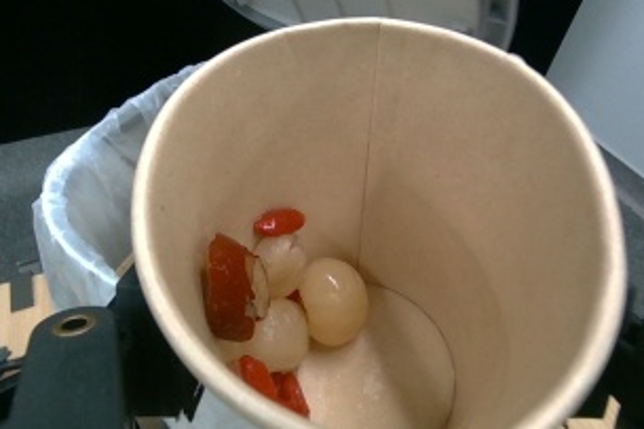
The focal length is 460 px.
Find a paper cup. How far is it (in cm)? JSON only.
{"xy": [381, 237], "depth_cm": 16.6}
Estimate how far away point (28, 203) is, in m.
1.390
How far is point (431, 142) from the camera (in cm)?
12.3
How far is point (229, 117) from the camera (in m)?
0.098
